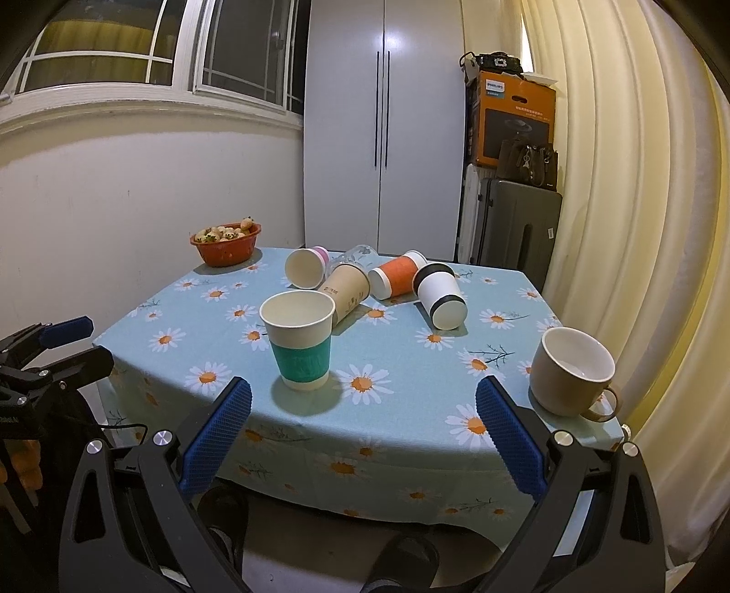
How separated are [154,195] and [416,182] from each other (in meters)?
1.402

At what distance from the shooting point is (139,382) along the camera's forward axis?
298 mm

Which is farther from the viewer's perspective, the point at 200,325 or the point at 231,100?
the point at 231,100

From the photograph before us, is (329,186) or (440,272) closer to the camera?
(440,272)

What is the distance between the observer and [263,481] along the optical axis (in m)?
0.344

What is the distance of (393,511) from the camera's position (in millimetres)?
310

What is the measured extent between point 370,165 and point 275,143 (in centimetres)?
59.1

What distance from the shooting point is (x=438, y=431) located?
0.241m

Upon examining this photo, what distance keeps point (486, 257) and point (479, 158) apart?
523 millimetres

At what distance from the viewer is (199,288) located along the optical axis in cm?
50.9

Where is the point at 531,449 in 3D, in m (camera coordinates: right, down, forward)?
(0.050, 0.043, 0.063)

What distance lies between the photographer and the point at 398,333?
1.281ft

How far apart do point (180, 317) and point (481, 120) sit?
1485 mm

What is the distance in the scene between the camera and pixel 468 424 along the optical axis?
0.246 meters

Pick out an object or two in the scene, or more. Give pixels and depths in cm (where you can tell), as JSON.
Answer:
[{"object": "teal-sleeved paper cup", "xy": [299, 345], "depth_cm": 25.2}, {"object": "clear glass", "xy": [353, 254]}, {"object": "daisy tablecloth", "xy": [411, 365], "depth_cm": 33.0}, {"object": "beige mug", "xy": [573, 377], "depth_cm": 20.3}]

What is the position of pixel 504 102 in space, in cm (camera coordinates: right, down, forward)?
(72.2, -101.3, 100.1)

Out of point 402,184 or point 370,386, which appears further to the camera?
point 402,184

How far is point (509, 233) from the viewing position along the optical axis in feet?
3.693
